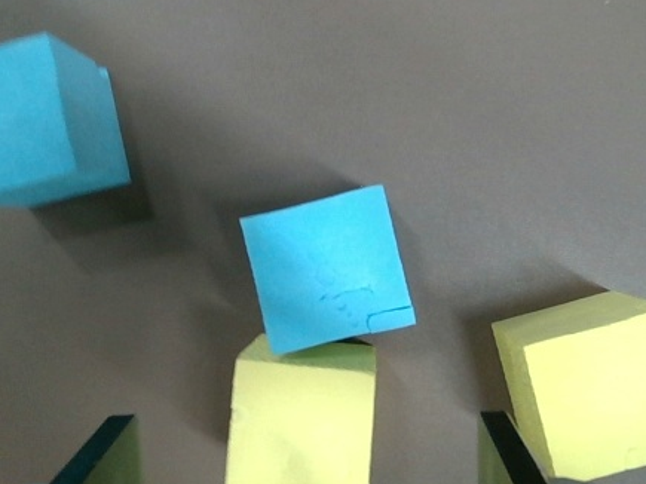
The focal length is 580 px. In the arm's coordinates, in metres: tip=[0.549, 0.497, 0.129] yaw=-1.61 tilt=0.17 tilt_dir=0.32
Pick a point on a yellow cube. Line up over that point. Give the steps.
Yellow cube: pixel (302, 429)
Where the gripper would land: (331, 363)
Error right in the picture ≈ -0.012 m
Error up in the picture ≈ -0.026 m
Picture right, in the arm's axes = (cos(yaw), sin(yaw)) = (cos(-1.61), sin(-1.61)) = (-0.039, -0.999)
Picture up, in the arm's axes = (-sin(yaw), cos(yaw)) = (0.999, -0.039)
Move = error right * picture right + error up * picture up = -0.012 * (-0.039, -0.999) + (-0.026) * (0.999, -0.039) = (-0.026, 0.013) m
New position = tip + move = (0.549, 0.497) + (-0.026, 0.013) = (0.523, 0.510) m
Length of the move = sqrt((-0.026)^2 + 0.013^2) = 0.029 m
Already lined up (within 0.02 m)? 0.029 >= 0.02, so no
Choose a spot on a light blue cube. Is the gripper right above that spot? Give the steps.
Light blue cube: pixel (323, 266)
Where the gripper would land: (331, 363)
Error right in the picture ≈ -0.004 m
Error up in the picture ≈ 0.041 m
Picture right, in the arm's axes = (cos(yaw), sin(yaw)) = (cos(-1.61), sin(-1.61)) = (-0.039, -0.999)
Picture up, in the arm's axes = (-sin(yaw), cos(yaw)) = (0.999, -0.039)
Move = error right * picture right + error up * picture up = -0.004 * (-0.039, -0.999) + 0.041 * (0.999, -0.039) = (0.041, 0.002) m
New position = tip + move = (0.549, 0.497) + (0.041, 0.002) = (0.590, 0.499) m
Length of the move = sqrt(0.041^2 + 0.002^2) = 0.041 m
Lined up (within 0.02 m)? 0.041 >= 0.02, so no
